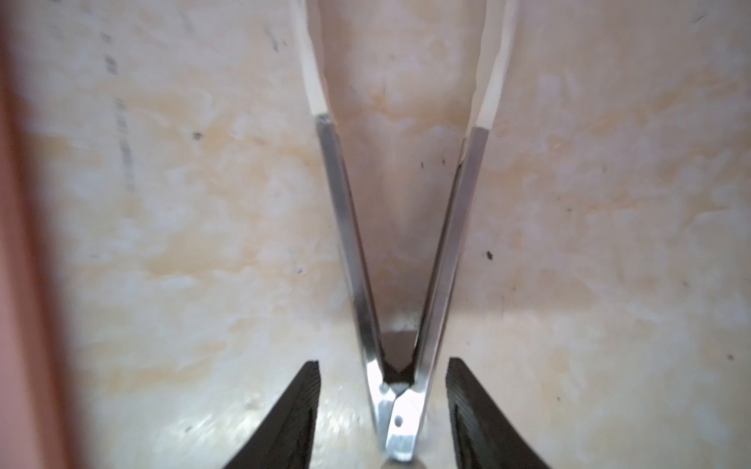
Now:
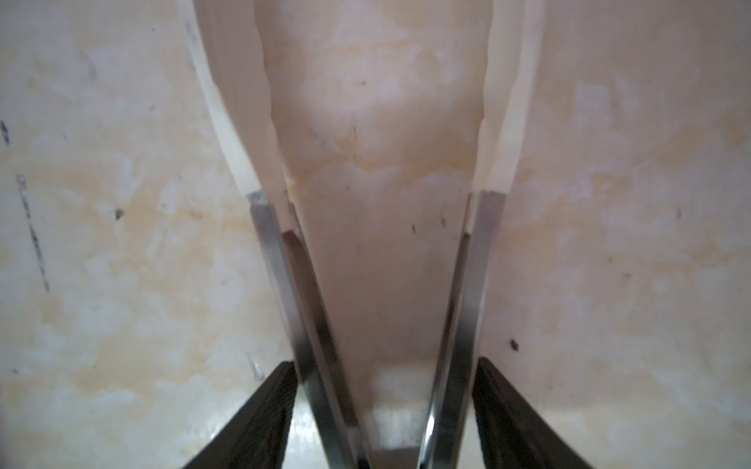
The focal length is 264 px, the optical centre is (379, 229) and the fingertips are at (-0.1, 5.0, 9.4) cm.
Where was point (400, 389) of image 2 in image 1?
[404, 284]
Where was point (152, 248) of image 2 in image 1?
[222, 164]
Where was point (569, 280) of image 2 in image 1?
[529, 210]
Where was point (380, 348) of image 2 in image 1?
[392, 252]
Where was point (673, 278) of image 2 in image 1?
[600, 214]
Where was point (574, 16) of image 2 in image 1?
[540, 27]
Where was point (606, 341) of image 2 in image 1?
[553, 256]
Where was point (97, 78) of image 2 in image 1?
[191, 31]
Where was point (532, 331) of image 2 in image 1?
[502, 246]
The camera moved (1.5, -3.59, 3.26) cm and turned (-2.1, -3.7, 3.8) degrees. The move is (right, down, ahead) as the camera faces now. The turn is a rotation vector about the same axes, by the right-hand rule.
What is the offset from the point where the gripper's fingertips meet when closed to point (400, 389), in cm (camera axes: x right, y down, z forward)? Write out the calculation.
Same point in image 1: (404, 284)
Lens distortion: small
Corrected for the turn = (404, 284) rotated by (2.1, 3.7, -3.8) degrees = (424, 272)
Parallax in y = 272 - 389 = -117 px
Pixels from centre = 272 - 229 = 43 px
Depth = (focal length * move down - pixels from centre * move ahead) / parallax = (264 * (-3.59) - 43 * 3.26) / (-117) = (-947.76 - 140.18) / (-117) = -1087.94 / (-117) = 9.3 cm
Right of the camera ≈ 0.7 cm
Down from the camera ≈ 5.3 cm
Offset = (right, down, depth) - fingertips = (0.7, 5.3, 9.3) - (-0.1, 5.0, 9.4) = (0.8, 0.3, -0.1) cm
Between the fingers? yes
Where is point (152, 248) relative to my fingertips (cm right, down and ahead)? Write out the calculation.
Same point in image 1: (222, 164)
Lens distortion: small
Corrected for the turn = (222, 164) rotated by (2.1, 3.7, -3.8) degrees = (239, 166)
Parallax in x = 239 - 152 = 87 px
Pixels from centre = 239 - 379 = -140 px
Depth = (focal length * move right - pixels from centre * move ahead) / parallax = (264 * 1.5 - (-140) * 3.26) / 87 = (396 - (-456.4)) / 87 = 852.4 / 87 = 9.8 cm
Right of the camera = (x - centre x) * depth / focal length = (152 - 379) * 9.8 / 264 = -8.4 cm
Down from the camera = (y - centre y) * depth / focal length = (248 - 229) * 9.8 / 264 = 0.7 cm
Offset = (right, down, depth) - fingertips = (-8.4, 0.7, 9.8) - (-0.1, 5.0, 9.4) = (-8.3, -4.3, 0.4) cm
Between the fingers? no
